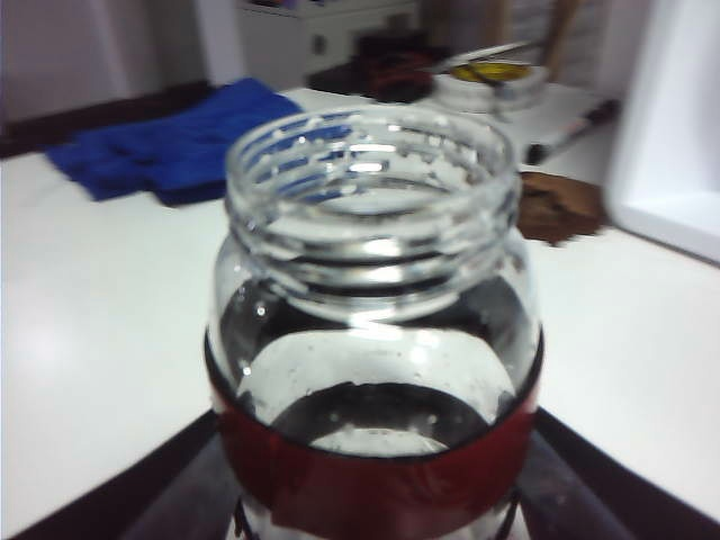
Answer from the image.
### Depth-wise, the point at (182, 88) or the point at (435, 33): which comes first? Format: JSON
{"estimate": "point at (435, 33)"}

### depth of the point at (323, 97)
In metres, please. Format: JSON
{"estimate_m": 0.58}

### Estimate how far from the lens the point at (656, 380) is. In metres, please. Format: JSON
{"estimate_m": 0.21}

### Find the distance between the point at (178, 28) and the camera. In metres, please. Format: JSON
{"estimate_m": 3.79}

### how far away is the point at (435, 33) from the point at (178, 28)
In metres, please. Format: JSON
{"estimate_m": 2.85}

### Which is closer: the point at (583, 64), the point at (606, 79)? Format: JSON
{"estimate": "point at (606, 79)"}

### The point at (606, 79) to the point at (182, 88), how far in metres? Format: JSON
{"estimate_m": 3.87}

